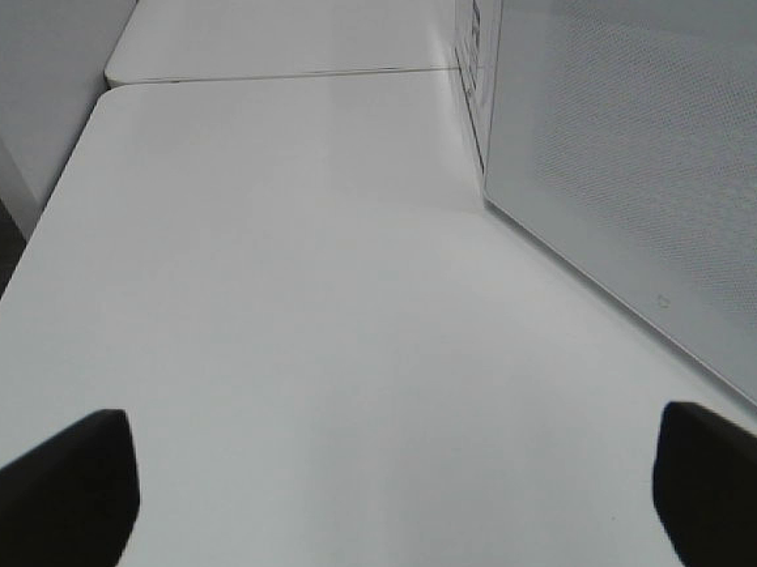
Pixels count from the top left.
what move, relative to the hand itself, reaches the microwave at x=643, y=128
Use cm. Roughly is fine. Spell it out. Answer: fourteen centimetres right / two centimetres up / twenty-seven centimetres forward
